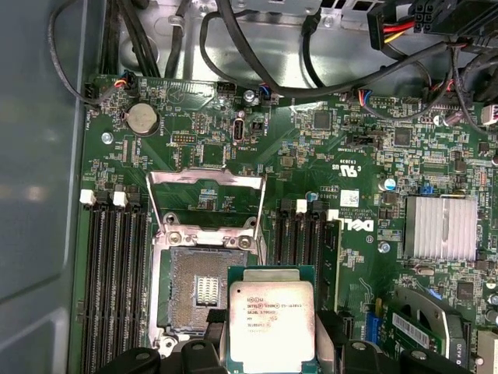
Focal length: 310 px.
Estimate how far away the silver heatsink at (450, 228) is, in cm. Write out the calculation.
Physical span: about 4.5 cm
Endpoints: (406, 226), (475, 230)
Span in pixels = sqrt((475 - 406)^2 + (230 - 226)^2) = 69 px
Depth = focal length * physical span / span in pixels = 310 * 4.5 / 69 = 20.2 cm
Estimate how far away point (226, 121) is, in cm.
21.2
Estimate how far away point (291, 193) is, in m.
0.213
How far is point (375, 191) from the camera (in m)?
0.215
